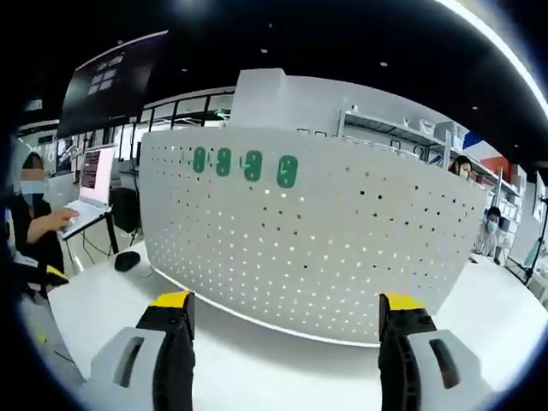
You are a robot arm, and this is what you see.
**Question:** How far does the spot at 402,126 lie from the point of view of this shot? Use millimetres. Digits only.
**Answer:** 1734

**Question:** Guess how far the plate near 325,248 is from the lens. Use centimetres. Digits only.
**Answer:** 25.2

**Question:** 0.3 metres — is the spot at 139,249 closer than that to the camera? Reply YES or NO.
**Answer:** NO

